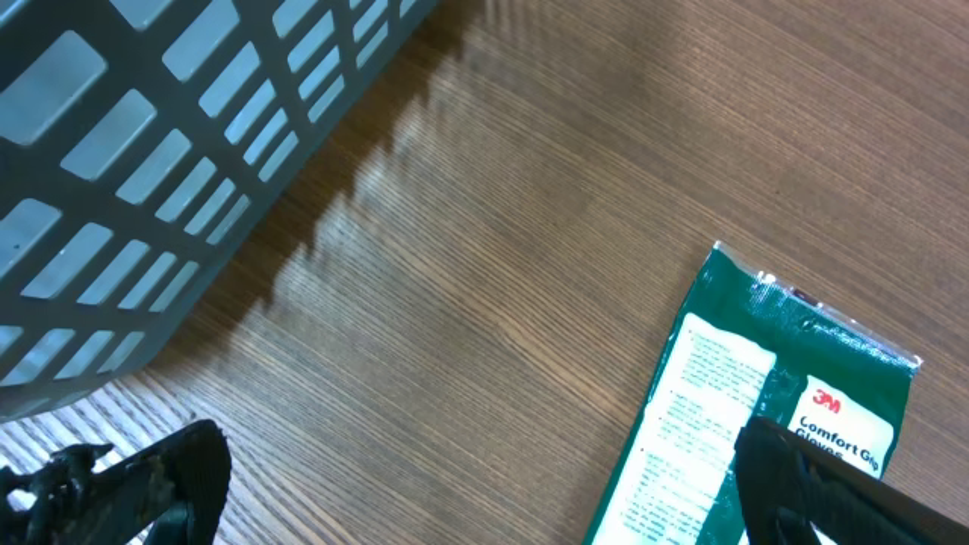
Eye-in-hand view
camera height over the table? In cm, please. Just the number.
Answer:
27
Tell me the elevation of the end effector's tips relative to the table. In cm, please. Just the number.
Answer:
17
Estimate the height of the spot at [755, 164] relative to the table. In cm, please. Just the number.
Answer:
0
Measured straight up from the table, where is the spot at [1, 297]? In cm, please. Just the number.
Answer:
12
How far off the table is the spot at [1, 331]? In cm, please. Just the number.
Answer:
11
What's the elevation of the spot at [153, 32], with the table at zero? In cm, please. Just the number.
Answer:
15
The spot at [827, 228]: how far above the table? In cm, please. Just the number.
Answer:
0
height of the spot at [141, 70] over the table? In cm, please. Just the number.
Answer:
14
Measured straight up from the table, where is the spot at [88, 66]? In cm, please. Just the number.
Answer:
16
